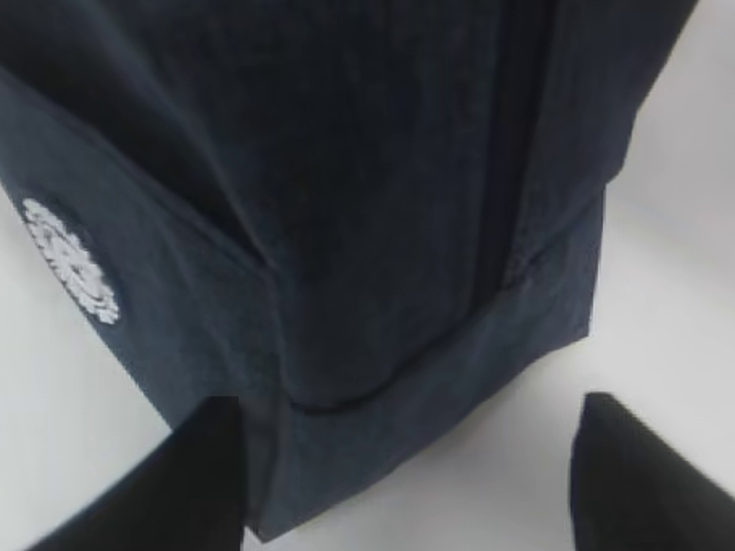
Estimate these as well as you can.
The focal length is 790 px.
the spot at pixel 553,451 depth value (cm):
19.1
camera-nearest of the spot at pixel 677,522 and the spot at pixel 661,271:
spot at pixel 677,522
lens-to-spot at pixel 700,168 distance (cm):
21.7
